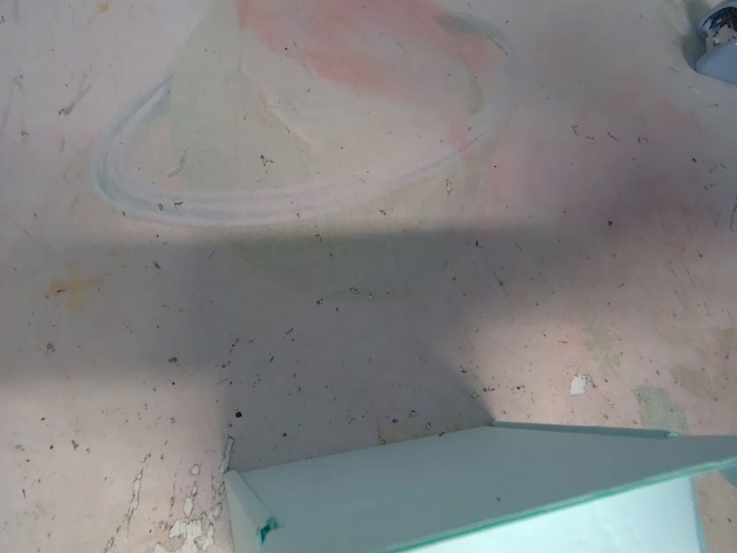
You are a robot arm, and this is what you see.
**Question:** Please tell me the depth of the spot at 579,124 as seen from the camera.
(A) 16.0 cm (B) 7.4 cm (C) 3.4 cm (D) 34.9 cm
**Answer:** (D)

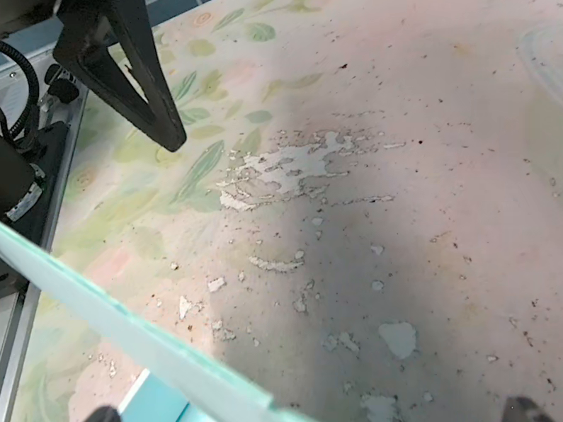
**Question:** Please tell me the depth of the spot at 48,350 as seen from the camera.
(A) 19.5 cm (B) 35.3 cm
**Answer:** (B)

